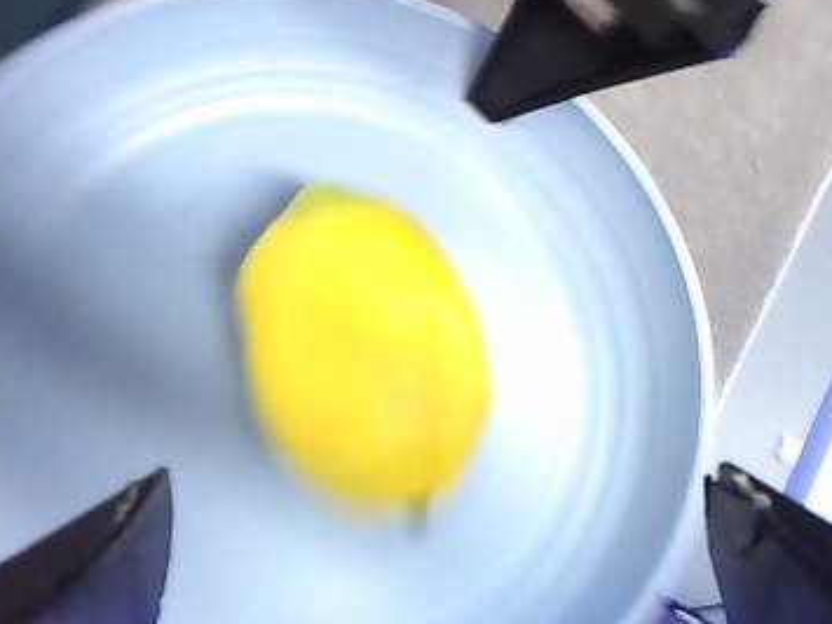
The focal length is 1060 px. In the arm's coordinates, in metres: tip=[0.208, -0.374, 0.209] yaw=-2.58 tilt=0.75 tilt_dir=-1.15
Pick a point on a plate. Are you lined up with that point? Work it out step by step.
Plate: at (31, 313)
Where the gripper would land, going straight down: (368, 618)
Offset right in the image ≈ -0.093 m
Offset up in the image ≈ 0.079 m
Image right, in the arm's axes = (cos(yaw), sin(yaw)) = (cos(-2.58), sin(-2.58)) = (-0.846, -0.533)
Image up, in the arm's axes = (-sin(yaw), cos(yaw)) = (0.533, -0.846)
Move = offset right · image right + offset up · image up = -0.093 · (-0.846, -0.533) + 0.079 · (0.533, -0.846) = (0.121, -0.017) m
New position = tip + move = (0.208, -0.374) + (0.121, -0.017) = (0.329, -0.391) m
Length of the move = √(0.121² + (-0.017)²) = 0.122 m
Lined up (within 0.02 m)? 0.122 ≥ 0.02, so no
